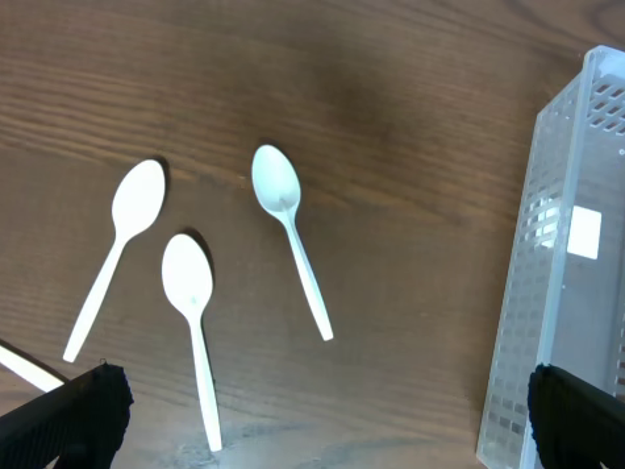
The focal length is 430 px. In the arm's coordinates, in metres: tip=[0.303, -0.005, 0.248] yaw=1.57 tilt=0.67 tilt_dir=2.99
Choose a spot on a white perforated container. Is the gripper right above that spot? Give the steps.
White perforated container: at (615, 315)
Spot straight below the gripper: (285, 346)
Error right in the picture ≈ 0.292 m
Error up in the picture ≈ 0.027 m
Picture right, in the arm's axes = (cos(yaw), sin(yaw)) = (cos(1.57), sin(1.57)) = (0.001, 1.000)
Picture up, in the arm's axes = (-sin(yaw), cos(yaw)) = (-1.000, 0.001)
Move = error right × picture right + error up × picture up = 0.292 × (0.001, 1.000) + 0.027 × (-1.000, 0.001) = (-0.027, 0.292) m
Goal = tip + move = (0.303, -0.005) + (-0.027, 0.292) = (0.276, 0.287) m
Length of the move = √((-0.027)² + 0.292²) = 0.293 m
Lined up (within 0.02 m)? 0.293 ≥ 0.02, so no
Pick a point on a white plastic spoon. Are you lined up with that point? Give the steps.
White plastic spoon: at (273, 171)
Spot straight below the gripper: (285, 346)
Error right in the picture ≈ -0.015 m
Error up in the picture ≈ 0.144 m
Picture right, in the arm's axes = (cos(yaw), sin(yaw)) = (cos(1.57), sin(1.57)) = (0.001, 1.000)
Picture up, in the arm's axes = (-sin(yaw), cos(yaw)) = (-1.000, 0.001)
Move = error right × picture right + error up × picture up = -0.015 × (0.001, 1.000) + 0.144 × (-1.000, 0.001) = (-0.144, -0.015) m
Goal = tip + move = (0.303, -0.005) + (-0.144, -0.015) = (0.159, -0.020) m
Length of the move = √((-0.144)² + (-0.015)²) = 0.145 m
Lined up (within 0.02 m)? 0.145 ≥ 0.02, so no
